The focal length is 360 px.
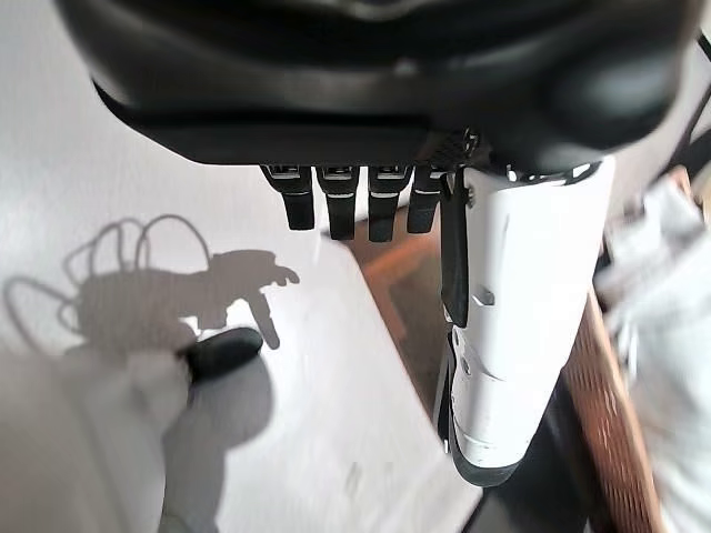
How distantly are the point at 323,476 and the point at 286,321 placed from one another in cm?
25.3

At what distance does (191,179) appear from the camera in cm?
59.2

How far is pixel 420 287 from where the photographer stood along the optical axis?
2.268 feet

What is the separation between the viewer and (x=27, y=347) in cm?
47.8

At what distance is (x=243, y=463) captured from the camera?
0.538 m

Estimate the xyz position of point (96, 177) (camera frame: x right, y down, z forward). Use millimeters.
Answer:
(-407, -126, 544)

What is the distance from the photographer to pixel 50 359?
483 millimetres

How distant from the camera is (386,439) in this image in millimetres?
618

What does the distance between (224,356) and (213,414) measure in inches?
3.56

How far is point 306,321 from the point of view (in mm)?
606

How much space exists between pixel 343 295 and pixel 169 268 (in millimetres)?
279

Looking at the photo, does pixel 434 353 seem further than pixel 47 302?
Yes

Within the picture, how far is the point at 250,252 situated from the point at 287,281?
0.077 metres

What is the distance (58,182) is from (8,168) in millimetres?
62

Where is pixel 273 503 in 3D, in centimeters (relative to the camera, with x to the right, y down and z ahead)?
(-13.9, 36.5, 54.4)

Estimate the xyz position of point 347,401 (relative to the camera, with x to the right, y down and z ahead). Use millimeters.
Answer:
(-33, 236, 607)

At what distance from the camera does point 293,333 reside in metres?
0.596

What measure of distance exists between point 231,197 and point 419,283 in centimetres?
37.0

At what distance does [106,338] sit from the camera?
1.672ft
